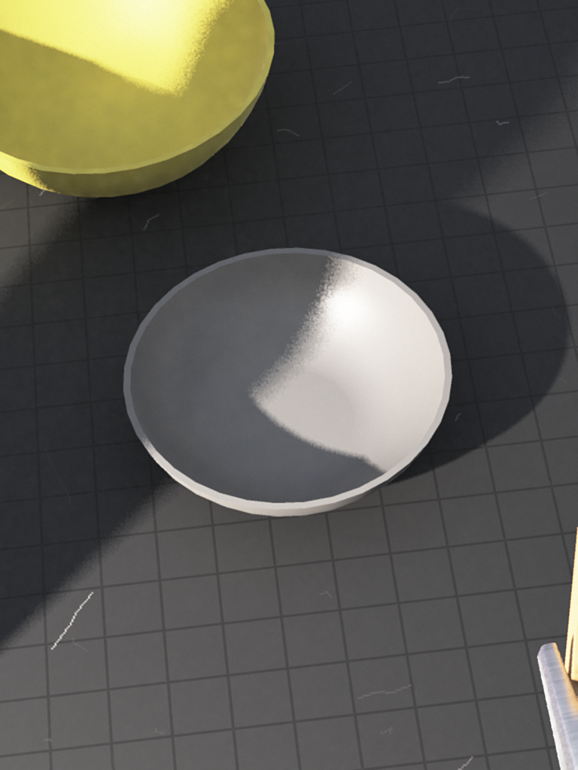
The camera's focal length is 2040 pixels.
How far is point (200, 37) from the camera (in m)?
1.022
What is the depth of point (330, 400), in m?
0.902
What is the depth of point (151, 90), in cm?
102.4
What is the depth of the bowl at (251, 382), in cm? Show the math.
True size ~ 13.9 cm
Endpoints: (123, 382), (451, 382)
Size in pixels = 451 - 123 = 328 px
Depth = focal length * true size / size in pixels = 2040 * 13.9 / 328 = 86.5 cm
